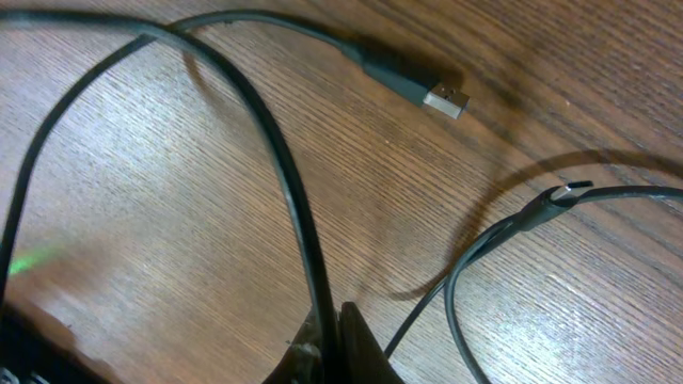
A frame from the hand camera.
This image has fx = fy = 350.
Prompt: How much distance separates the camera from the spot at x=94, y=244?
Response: 0.23 meters.

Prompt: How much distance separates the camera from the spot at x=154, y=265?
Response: 0.22 meters.

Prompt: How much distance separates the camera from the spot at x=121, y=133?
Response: 0.19 meters.

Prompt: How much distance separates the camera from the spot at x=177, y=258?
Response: 0.21 meters.

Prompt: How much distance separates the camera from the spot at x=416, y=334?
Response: 0.17 meters.

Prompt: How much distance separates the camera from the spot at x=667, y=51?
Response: 0.11 meters.

